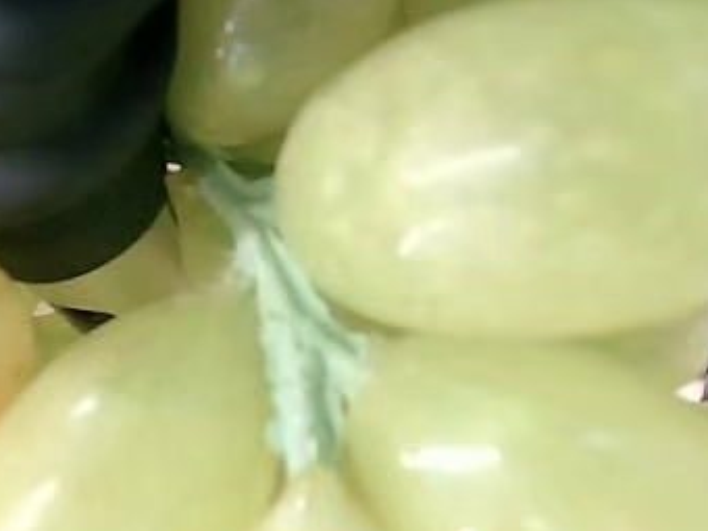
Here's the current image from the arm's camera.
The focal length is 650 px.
| 3D dist the spot at (475, 232) to the spot at (19, 405) | 5 cm |
| distance from camera to the spot at (19, 405) | 6 cm |
| distance from camera to the spot at (475, 232) | 6 cm |
